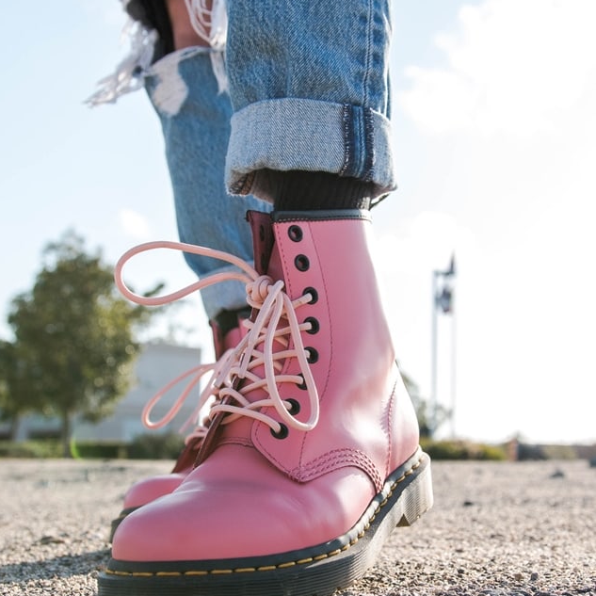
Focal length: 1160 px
- sensor-to-pink shoelace seen at 247,354 distance: 69.6 cm
- distance from camera to the pink leather boot seen at 287,442: 66.4 cm
- camera-to-black rubber sole seen at 272,569 distance: 61.4 cm
- point 374,97 camera distance: 70.6 cm
